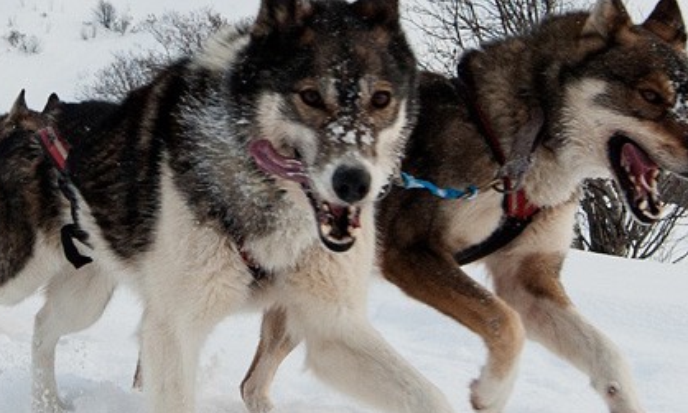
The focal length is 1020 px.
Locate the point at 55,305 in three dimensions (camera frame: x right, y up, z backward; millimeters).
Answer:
(-1101, -376, -3786)

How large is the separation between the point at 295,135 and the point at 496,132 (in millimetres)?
1086

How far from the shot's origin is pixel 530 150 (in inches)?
131

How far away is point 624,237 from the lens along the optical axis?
9.70m

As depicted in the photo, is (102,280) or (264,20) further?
(102,280)

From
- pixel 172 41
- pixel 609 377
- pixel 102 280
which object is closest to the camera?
pixel 609 377

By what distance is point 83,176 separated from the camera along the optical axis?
3088mm

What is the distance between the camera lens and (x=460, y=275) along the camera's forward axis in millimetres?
3235

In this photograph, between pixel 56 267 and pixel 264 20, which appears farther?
pixel 56 267

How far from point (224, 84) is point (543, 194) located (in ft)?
3.88

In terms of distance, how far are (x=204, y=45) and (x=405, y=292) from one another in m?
1.04

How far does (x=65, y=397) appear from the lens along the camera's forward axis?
12.2ft

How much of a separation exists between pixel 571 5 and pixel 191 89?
31.8 feet

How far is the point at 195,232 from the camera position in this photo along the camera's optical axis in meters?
2.61

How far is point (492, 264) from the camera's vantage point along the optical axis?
12.1 ft

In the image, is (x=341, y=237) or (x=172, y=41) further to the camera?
(x=172, y=41)

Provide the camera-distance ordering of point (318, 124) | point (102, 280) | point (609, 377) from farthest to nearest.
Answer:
1. point (102, 280)
2. point (609, 377)
3. point (318, 124)

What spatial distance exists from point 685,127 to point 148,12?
23338mm

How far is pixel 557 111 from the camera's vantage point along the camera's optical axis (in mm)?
3348

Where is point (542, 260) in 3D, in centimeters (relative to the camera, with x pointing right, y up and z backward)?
(67, -19, -355)

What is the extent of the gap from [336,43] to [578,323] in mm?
1388

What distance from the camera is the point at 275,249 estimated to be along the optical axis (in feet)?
8.51

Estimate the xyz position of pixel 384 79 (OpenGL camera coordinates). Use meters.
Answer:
(0.10, 0.31, -2.55)
